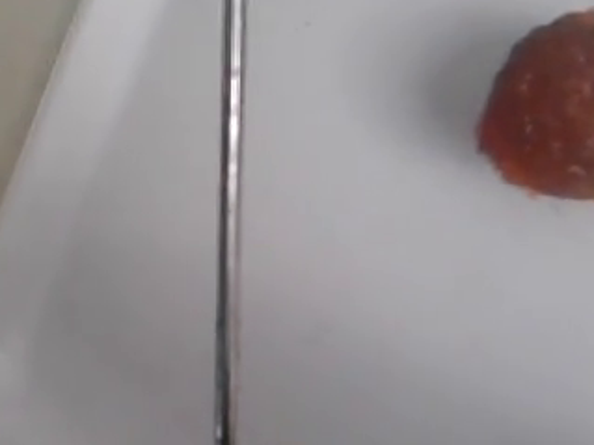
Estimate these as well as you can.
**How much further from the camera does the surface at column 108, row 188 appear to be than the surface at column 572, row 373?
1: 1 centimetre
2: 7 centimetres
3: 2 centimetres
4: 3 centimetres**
2

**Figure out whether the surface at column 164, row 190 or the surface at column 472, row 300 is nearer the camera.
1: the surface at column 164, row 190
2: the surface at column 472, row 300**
2

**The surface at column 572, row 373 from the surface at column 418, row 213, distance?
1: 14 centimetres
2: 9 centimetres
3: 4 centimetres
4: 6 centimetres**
3

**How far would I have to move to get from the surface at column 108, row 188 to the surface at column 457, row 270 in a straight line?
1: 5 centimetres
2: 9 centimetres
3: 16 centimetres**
2

